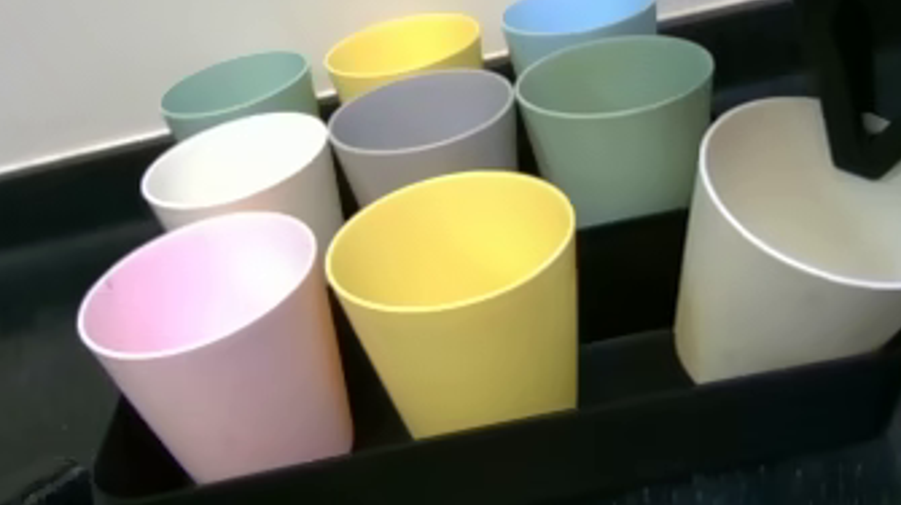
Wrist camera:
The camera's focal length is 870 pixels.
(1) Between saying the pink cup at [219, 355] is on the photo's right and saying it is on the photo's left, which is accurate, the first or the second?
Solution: The second.
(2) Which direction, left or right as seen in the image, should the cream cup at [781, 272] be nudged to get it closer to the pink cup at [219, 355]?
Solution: Left.
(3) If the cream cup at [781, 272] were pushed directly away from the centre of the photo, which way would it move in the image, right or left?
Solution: Right.
